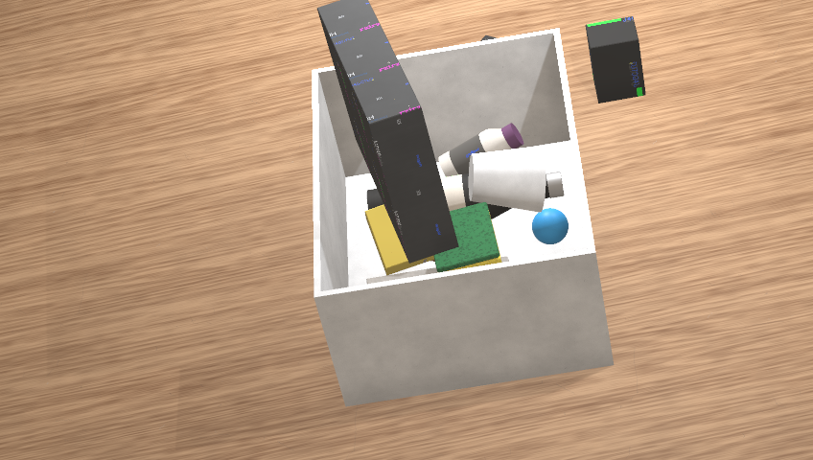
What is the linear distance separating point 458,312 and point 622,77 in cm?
51.6

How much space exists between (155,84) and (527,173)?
0.71 meters

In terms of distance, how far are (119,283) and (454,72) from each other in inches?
18.98

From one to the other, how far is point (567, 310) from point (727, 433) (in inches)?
8.37

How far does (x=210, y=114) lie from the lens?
2.72 m

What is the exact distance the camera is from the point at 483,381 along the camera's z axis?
2.26m

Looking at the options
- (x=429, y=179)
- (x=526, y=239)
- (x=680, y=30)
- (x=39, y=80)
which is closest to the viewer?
(x=429, y=179)

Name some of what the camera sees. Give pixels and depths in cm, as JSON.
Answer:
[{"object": "cup", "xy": [509, 178], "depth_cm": 228.7}]

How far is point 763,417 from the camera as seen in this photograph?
2.16 metres

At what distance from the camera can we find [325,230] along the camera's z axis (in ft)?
7.51

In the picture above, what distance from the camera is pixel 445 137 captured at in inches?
99.73

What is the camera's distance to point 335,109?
2.50 metres

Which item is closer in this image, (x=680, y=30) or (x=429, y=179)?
(x=429, y=179)

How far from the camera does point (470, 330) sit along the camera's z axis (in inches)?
86.87

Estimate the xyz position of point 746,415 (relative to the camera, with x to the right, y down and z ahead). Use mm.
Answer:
(358, 195, 2162)

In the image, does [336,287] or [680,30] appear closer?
[336,287]

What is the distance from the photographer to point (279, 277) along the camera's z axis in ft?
8.06

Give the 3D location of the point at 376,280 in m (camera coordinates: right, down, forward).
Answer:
(-0.033, 0.055, 2.257)
